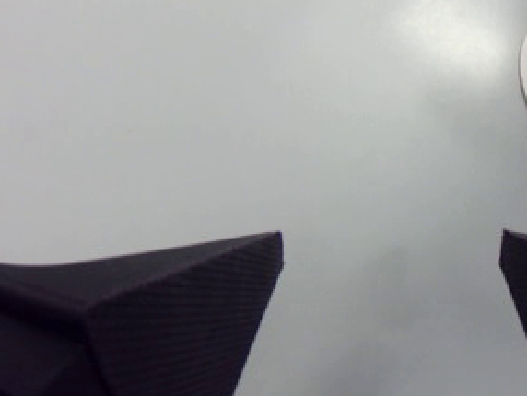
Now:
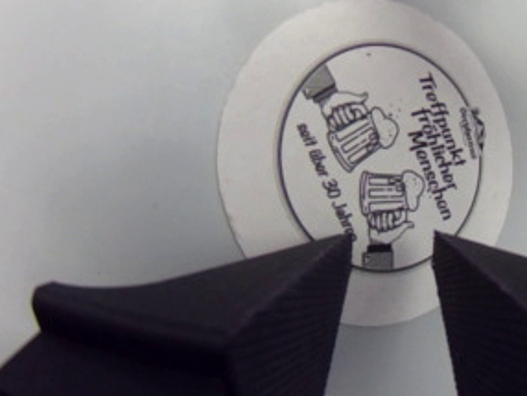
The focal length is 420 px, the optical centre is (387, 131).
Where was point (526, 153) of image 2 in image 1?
out of view
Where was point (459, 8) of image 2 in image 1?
out of view
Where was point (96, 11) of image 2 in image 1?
out of view
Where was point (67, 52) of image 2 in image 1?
out of view
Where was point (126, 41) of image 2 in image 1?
out of view
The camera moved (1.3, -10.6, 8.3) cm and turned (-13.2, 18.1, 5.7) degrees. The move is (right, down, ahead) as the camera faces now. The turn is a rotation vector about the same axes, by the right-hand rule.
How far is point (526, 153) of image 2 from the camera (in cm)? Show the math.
Match in image 1: out of view, so can't triangulate
Depth by eye ≈ 15.8 cm
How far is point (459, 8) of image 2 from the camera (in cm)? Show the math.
Match in image 1: out of view, so can't triangulate
Depth by eye ≈ 15.0 cm
